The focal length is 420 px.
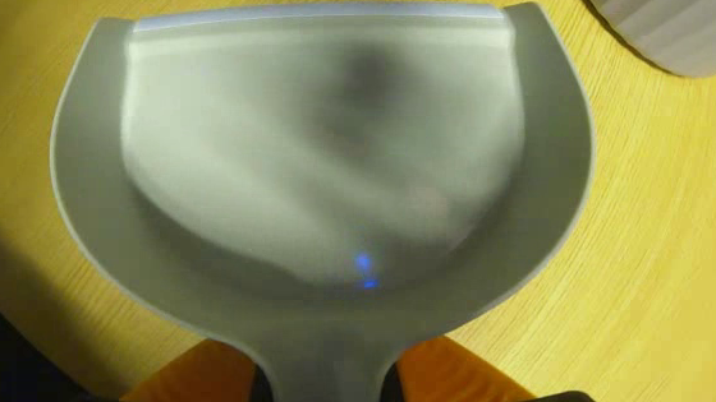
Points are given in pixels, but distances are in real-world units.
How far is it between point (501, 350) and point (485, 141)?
14.2cm

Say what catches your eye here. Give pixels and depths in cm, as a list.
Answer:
- dustpan [324, 139]: 16.8 cm

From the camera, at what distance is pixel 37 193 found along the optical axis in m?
0.205

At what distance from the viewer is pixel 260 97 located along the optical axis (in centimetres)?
16.6

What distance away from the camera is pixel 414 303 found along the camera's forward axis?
143 millimetres

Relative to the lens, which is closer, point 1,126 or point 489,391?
point 489,391

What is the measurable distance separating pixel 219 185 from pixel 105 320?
136 millimetres

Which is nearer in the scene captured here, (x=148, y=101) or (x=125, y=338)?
(x=148, y=101)

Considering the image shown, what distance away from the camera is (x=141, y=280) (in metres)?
0.123

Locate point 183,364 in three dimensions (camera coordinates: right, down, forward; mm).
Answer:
(-51, 59, 108)

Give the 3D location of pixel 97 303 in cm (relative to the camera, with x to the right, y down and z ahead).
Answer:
(-15.2, 7.7, 20.4)

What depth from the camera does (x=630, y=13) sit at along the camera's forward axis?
20.3 centimetres

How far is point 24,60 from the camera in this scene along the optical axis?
207mm

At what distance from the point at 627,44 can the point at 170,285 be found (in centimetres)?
33.0

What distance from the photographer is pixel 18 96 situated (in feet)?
0.675

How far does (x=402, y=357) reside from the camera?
0.116 m

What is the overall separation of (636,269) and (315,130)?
0.753 feet

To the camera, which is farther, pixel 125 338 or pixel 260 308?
pixel 125 338
